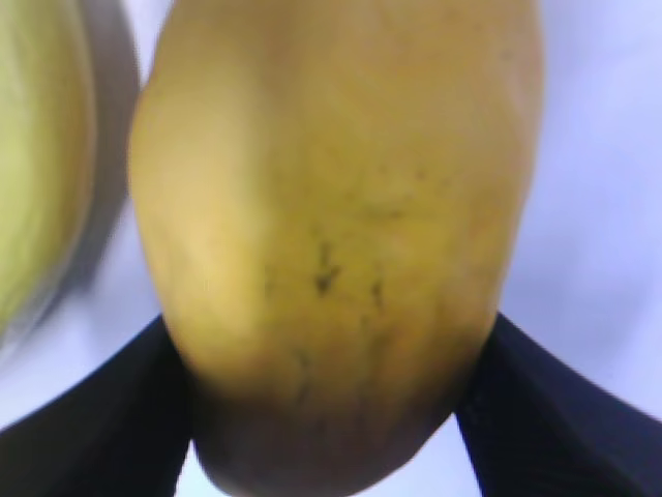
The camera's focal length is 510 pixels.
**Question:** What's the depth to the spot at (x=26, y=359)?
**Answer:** Roughly 5.5 inches.

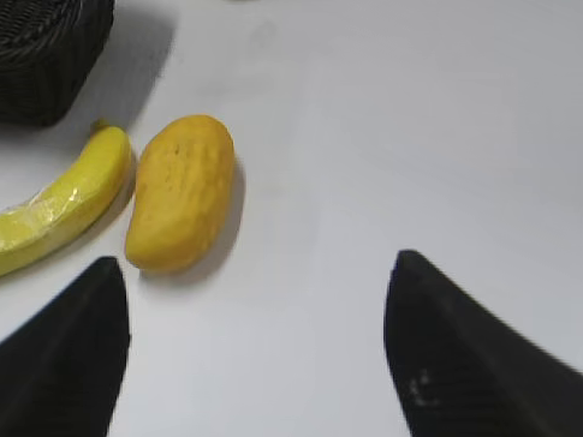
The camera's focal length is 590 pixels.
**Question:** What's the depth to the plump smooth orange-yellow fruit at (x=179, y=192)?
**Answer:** Roughly 13.8 inches.

